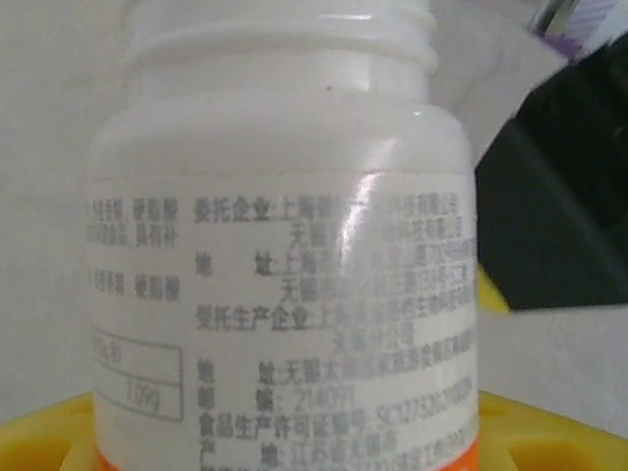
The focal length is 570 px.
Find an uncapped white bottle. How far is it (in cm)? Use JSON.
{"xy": [280, 282], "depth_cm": 5.1}
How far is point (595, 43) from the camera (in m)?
0.605
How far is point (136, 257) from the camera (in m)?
0.055
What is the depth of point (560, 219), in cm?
15.6
